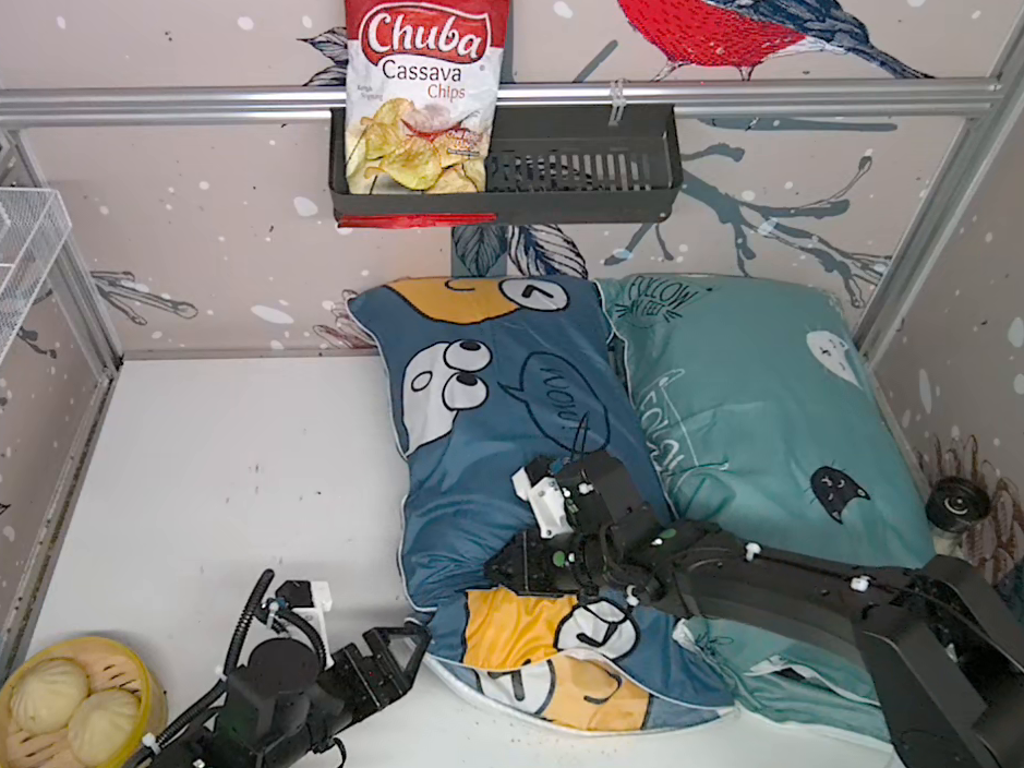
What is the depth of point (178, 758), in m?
0.626
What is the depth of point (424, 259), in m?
1.170
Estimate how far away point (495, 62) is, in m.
0.866
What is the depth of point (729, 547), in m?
0.644
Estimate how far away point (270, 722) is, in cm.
63.0
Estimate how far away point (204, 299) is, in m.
1.207
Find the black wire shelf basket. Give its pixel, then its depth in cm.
(550, 165), 108.4 cm
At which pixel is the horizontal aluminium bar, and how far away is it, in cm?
(0, 93), 94.3 cm
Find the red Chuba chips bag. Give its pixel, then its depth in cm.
(428, 44), 84.4 cm
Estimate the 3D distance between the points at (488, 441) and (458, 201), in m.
0.280
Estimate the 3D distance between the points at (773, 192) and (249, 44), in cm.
70.6
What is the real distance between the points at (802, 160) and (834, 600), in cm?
71.5
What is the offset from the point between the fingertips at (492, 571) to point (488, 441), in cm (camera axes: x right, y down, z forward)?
-0.3, -14.6, 4.2
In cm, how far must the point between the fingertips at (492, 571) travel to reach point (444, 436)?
17.0
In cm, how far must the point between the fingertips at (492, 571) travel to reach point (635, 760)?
25.0
